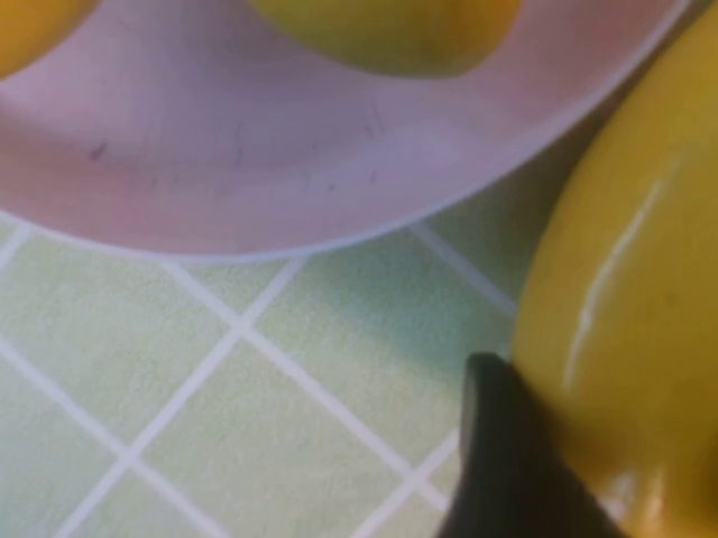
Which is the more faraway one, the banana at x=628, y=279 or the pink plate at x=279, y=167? The pink plate is the farther one.
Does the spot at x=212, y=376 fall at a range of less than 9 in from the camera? yes
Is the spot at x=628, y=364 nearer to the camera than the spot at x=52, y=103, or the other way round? Should be the spot at x=628, y=364.
